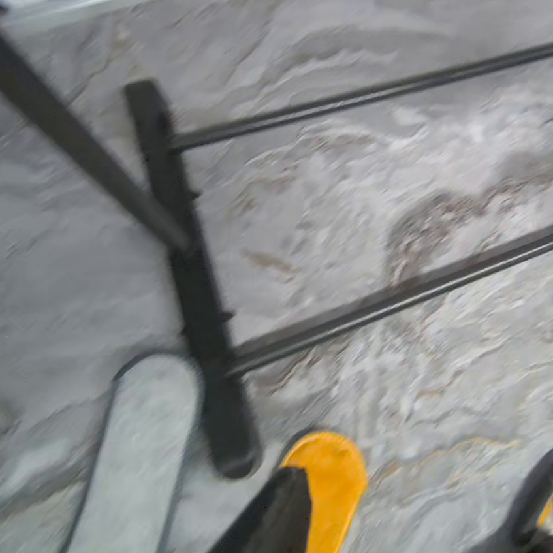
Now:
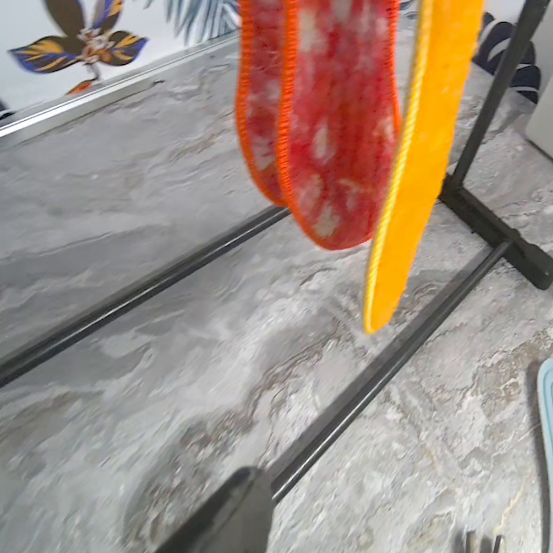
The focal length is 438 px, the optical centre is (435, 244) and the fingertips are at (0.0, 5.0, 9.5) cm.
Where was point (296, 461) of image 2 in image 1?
[508, 253]
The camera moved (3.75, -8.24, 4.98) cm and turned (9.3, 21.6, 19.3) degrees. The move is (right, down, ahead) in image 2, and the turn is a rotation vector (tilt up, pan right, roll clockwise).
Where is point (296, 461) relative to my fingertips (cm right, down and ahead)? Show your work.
Same point in image 1: (508, 253)
Lens distortion: small, but non-square pixels can throw off triangulation
Depth by eye ~ 32.1 cm
Right of the camera ~ -10.2 cm
Down from the camera ~ 14.9 cm
From the fingertips = (right, down, depth) - fingertips = (-10.2, 14.9, 32.1) - (0.0, 5.0, 9.5) = (-10.2, 9.9, 22.6) cm
If I closed now, would that point be between the fingertips? no
